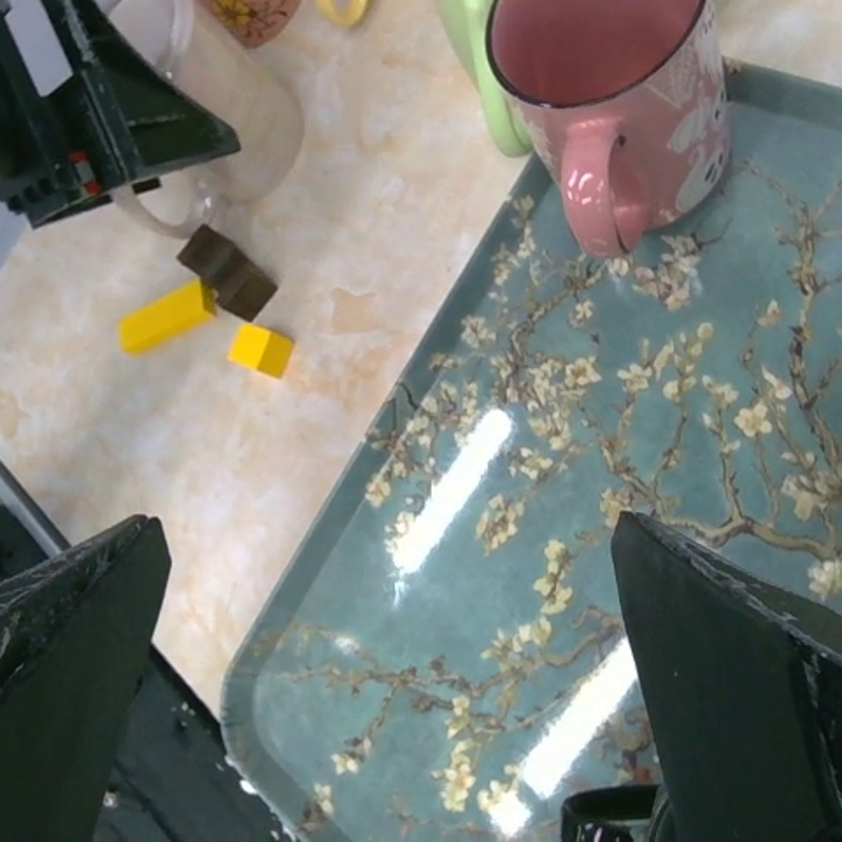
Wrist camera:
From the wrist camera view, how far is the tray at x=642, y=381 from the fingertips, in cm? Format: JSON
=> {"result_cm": 25.4}
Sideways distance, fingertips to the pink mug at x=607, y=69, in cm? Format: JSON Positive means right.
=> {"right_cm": 9.9}
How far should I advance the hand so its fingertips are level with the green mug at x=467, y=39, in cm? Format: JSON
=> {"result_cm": 31.6}
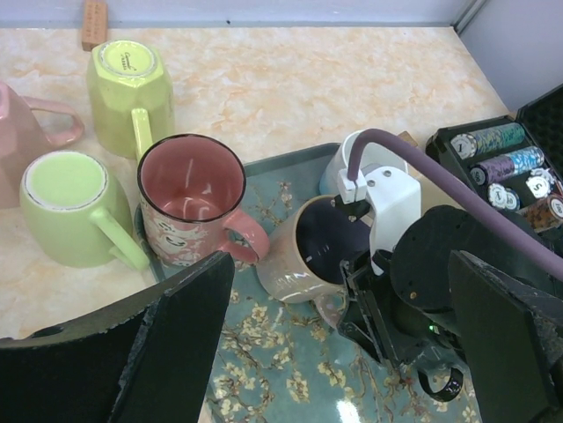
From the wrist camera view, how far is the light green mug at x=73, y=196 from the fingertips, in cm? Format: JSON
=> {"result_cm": 25.9}
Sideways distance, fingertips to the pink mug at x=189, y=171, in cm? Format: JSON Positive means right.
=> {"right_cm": -14.8}
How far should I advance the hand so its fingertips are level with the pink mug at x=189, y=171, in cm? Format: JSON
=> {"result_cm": 19.0}
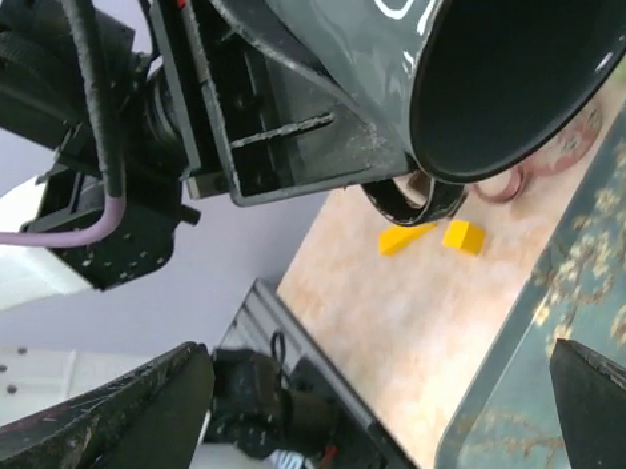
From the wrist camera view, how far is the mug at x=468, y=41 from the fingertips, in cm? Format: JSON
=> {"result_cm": 11.1}
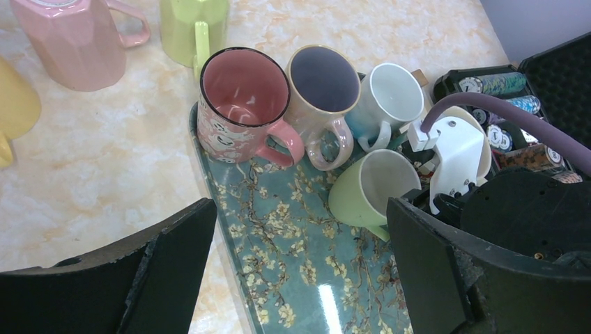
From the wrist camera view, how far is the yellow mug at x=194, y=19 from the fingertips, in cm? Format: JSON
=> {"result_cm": 28.3}
